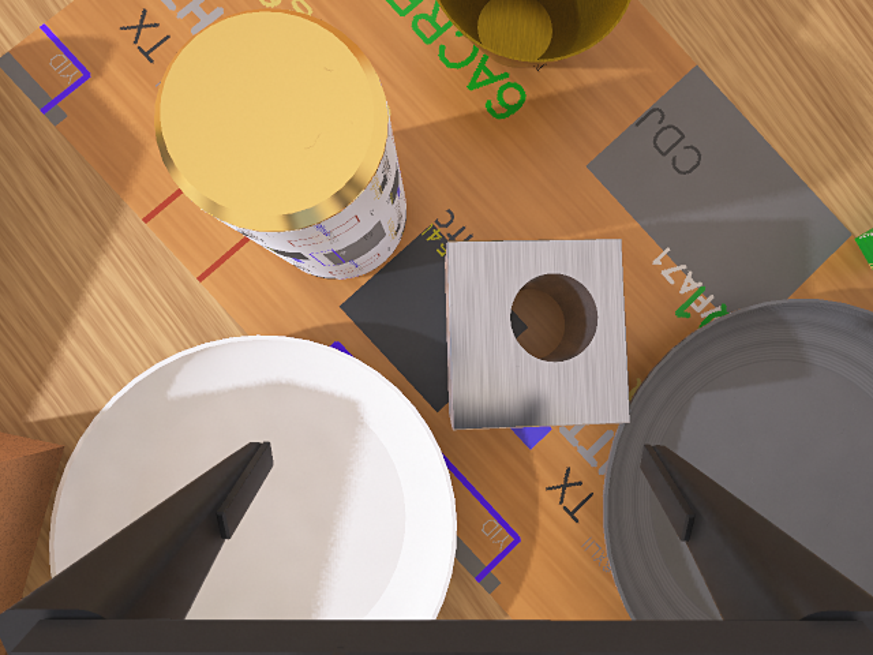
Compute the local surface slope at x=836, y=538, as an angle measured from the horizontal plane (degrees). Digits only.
0
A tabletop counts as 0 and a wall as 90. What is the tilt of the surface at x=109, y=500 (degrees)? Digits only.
25
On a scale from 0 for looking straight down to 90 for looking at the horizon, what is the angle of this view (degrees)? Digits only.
3
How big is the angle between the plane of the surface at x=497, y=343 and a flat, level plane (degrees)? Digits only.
0
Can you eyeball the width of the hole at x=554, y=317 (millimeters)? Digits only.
39
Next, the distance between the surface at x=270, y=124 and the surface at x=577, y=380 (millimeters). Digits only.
153
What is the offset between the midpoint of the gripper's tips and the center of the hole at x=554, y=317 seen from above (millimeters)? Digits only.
63
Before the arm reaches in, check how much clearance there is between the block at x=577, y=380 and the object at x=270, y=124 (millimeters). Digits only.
27
